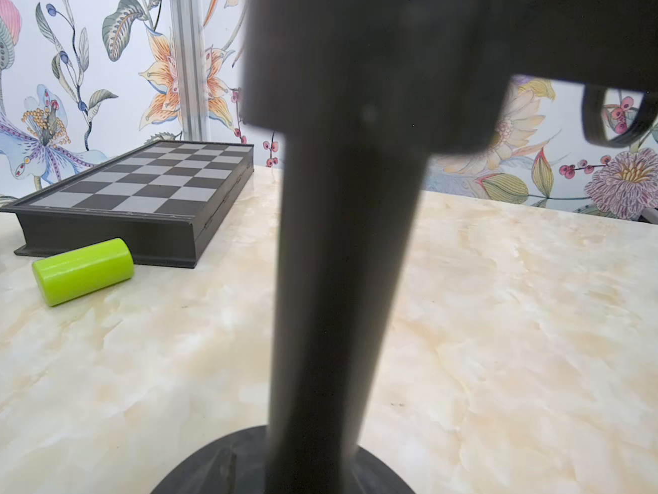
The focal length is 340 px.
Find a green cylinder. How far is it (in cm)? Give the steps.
Position in the image: (90, 268)
Edges: (77, 249), (92, 291)
Span in pixels = √((92 - 77)² + (291 - 249)²) = 45 px
True span ≈ 2.9 cm
Depth = focal length × true span / span in pixels = 340 × 2.9 / 45 = 21.9 cm
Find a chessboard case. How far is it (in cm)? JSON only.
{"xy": [157, 197], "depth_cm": 30.7}
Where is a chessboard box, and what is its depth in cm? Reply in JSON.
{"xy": [163, 239], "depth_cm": 27.1}
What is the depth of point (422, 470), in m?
0.143
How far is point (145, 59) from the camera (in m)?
0.569
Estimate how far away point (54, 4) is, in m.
0.431
